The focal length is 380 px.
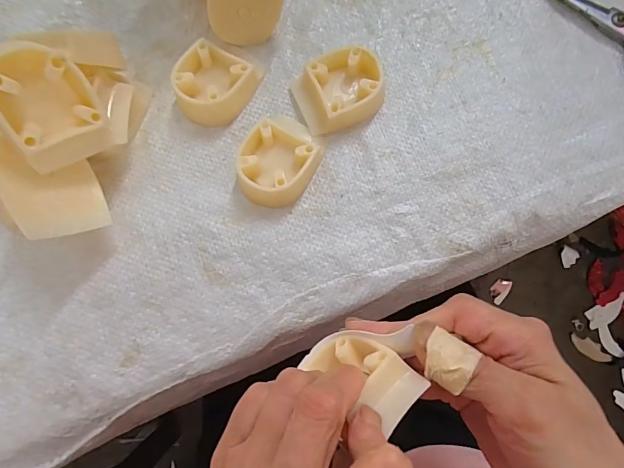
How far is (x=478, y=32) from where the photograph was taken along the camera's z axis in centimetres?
28.1

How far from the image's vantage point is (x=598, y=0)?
275mm

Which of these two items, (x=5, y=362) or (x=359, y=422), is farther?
(x=5, y=362)

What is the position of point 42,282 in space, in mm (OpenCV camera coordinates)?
(-170, 31, 262)

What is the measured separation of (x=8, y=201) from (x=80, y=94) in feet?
0.226

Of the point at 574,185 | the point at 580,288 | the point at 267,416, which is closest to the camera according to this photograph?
the point at 267,416

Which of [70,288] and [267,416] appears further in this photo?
[70,288]

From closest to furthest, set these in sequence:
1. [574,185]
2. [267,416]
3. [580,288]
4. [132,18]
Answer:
[267,416], [574,185], [132,18], [580,288]

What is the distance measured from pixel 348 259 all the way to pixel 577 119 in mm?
196

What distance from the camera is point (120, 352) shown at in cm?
25.2

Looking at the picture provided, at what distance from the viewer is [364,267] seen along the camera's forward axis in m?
0.253

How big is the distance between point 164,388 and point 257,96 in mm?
207

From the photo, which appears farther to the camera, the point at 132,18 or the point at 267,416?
the point at 132,18

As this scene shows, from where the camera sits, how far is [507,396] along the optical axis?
0.489 ft

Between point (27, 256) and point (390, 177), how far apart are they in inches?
9.52

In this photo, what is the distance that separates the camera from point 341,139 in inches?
10.72

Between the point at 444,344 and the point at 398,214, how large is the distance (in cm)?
10.9

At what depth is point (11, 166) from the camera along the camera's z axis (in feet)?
0.738

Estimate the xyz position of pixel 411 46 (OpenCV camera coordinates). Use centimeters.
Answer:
(7.6, -14.1, 28.3)

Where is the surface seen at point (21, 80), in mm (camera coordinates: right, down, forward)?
(-145, -77, 207)

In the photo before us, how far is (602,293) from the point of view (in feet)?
2.928

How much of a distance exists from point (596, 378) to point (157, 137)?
3.524ft

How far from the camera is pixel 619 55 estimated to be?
267 millimetres
